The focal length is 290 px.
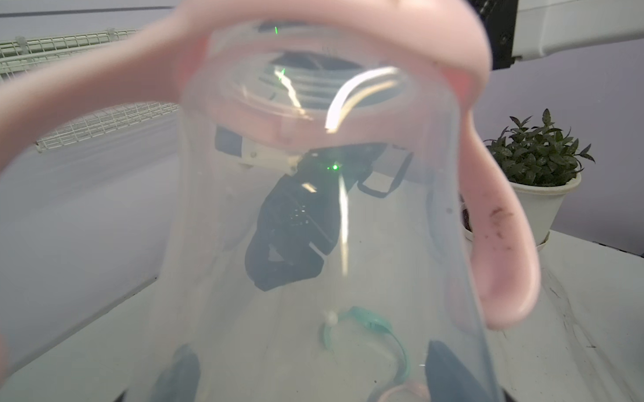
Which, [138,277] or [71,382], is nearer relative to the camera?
[71,382]

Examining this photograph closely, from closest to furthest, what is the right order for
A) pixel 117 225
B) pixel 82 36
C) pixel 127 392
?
1. pixel 127 392
2. pixel 82 36
3. pixel 117 225

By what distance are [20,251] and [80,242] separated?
69 mm

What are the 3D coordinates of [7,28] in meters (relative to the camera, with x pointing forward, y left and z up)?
(0.334, 0.372, 0.192)

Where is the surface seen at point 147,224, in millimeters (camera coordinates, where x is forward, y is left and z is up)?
(558, 331, -41)

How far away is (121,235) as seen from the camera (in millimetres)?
529

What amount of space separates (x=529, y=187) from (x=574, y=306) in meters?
0.184

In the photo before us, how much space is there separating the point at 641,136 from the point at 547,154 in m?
0.191

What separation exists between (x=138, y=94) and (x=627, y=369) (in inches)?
23.18

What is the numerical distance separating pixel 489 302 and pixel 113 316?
60.3 cm

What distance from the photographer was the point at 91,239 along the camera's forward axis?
0.494 metres

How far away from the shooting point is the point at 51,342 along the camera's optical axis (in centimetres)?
48.5

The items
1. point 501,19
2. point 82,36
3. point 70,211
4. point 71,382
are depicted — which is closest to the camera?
point 501,19

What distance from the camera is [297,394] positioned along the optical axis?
72mm

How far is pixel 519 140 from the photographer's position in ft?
1.790

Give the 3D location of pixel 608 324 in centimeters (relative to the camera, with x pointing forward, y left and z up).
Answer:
(44.8, -41.9, -16.8)

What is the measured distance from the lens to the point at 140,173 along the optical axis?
0.522m

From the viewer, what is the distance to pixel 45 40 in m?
0.358

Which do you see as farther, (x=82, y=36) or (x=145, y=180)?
(x=145, y=180)

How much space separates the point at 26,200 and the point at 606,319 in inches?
33.78

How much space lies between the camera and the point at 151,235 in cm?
57.0

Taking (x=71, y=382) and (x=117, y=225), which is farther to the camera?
(x=117, y=225)

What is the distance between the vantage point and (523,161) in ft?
1.679
